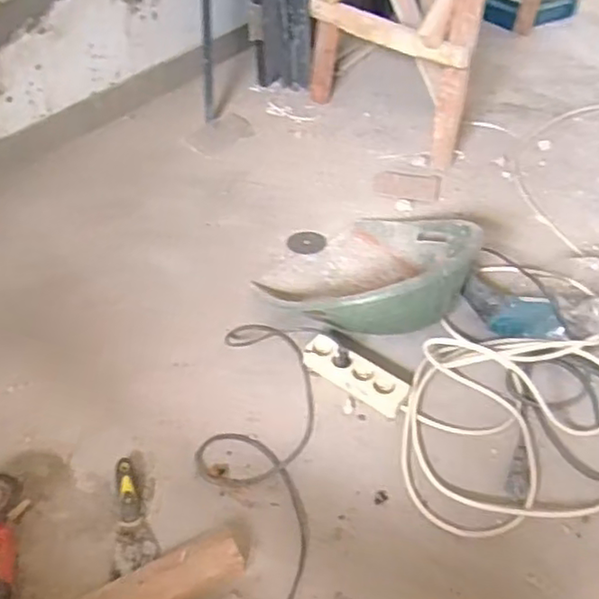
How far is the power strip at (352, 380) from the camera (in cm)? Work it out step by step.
Edge pixels: (307, 344), (406, 400)
Actual size ≈ 20.5 cm
Size in pixels = √((406 - 307)² + (400 - 344)²) = 114 px
Focal length ≈ 640 px
Depth = focal length × actual size / size in pixels = 640 × 20.5 / 114 = 115.1 cm
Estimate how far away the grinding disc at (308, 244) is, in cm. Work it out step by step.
Edge pixels: (286, 243), (326, 243)
Actual size ≈ 9.3 cm
Size in pixels = 326 - 286 = 40 px
Depth = focal length × actual size / size in pixels = 640 × 9.3 / 40 = 148.8 cm
